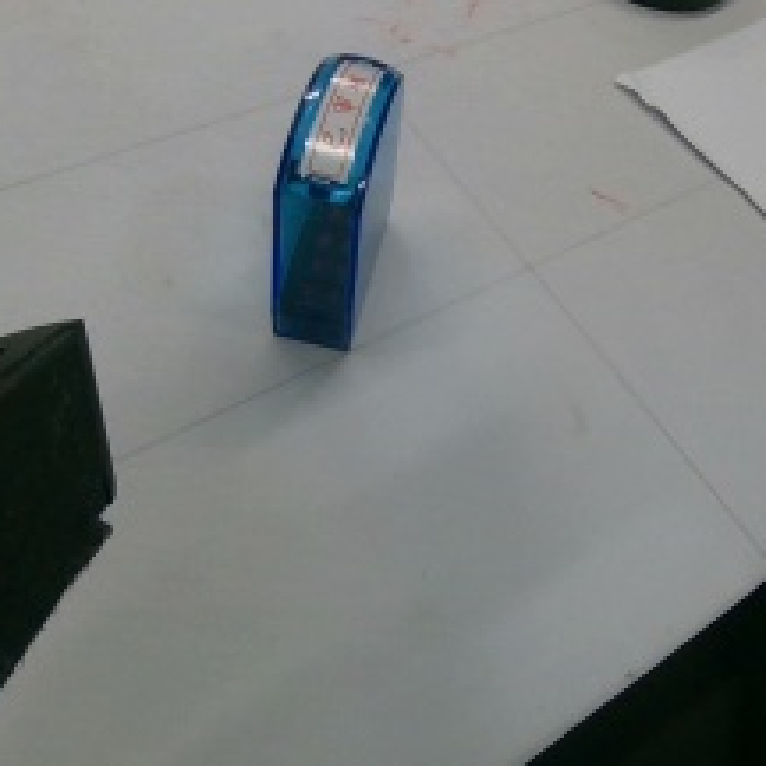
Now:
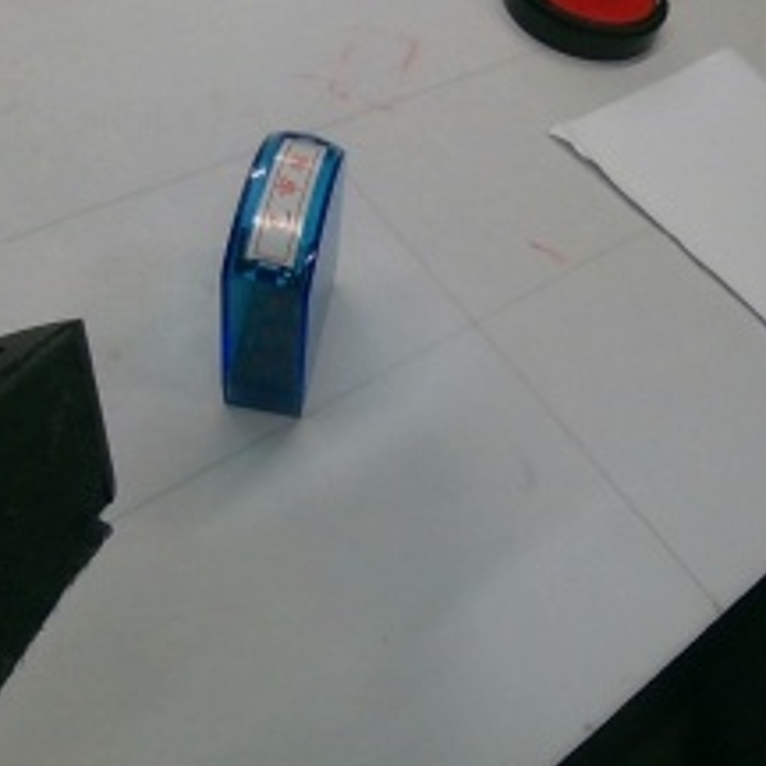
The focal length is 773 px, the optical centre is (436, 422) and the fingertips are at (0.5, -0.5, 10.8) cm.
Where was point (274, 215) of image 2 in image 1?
[328, 132]
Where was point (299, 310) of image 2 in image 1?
[350, 243]
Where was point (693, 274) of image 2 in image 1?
[762, 229]
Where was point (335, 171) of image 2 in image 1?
[391, 96]
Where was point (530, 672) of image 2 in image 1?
[572, 617]
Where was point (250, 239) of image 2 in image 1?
[303, 156]
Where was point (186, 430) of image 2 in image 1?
[234, 359]
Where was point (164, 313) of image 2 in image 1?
[218, 244]
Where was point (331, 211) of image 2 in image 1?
[386, 138]
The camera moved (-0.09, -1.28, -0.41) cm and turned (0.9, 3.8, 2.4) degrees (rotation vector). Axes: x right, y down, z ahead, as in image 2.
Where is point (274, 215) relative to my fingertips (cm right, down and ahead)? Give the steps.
In image 1: (328, 132)
Lens distortion: small
With the camera's turn undone = (328, 132) rotated by (-0.9, -3.8, -2.4) degrees = (264, 148)
Shift in y = 148 - 215 = -67 px
Pixels from centre = 148 - 422 = -274 px
Depth = (focal length * move down - pixels from centre * move ahead) / shift = (773 * (-1.28) - (-274) * (-0.41)) / (-67) = (-989.44 - 112.34) / (-67) = -1101.78 / (-67) = 16.4 cm
Right of the camera = (x - centre x) * depth / focal length = (274 - 436) * 16.4 / 773 = -3.4 cm
Down from the camera = (y - centre y) * depth / focal length = (215 - 422) * 16.4 / 773 = -4.4 cm
Offset = (right, down, depth) - fingertips = (-3.4, -4.4, 16.4) - (0.5, -0.5, 10.8) = (-3.9, -3.9, 5.6) cm
Between the fingers? no
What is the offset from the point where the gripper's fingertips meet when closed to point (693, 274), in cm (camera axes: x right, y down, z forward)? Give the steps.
In image 1: (762, 229)
Lens distortion: small
With the camera's turn undone = (762, 229) rotated by (-0.9, -3.8, -2.4) degrees = (694, 234)
Shift in y = 234 - 274 = -40 px
Pixels from centre = 234 - 422 = -188 px
Depth = (focal length * move down - pixels from centre * move ahead) / shift = (773 * (-1.28) - (-188) * (-0.41)) / (-40) = (-989.44 - 77.08) / (-40) = -1066.52 / (-40) = 26.7 cm
Right of the camera = (x - centre x) * depth / focal length = (693 - 436) * 26.7 / 773 = 8.9 cm
Down from the camera = (y - centre y) * depth / focal length = (274 - 422) * 26.7 / 773 = -5.1 cm
Offset = (right, down, depth) - fingertips = (8.9, -5.1, 26.7) - (0.5, -0.5, 10.8) = (8.4, -4.6, 15.9) cm
Between the fingers? no
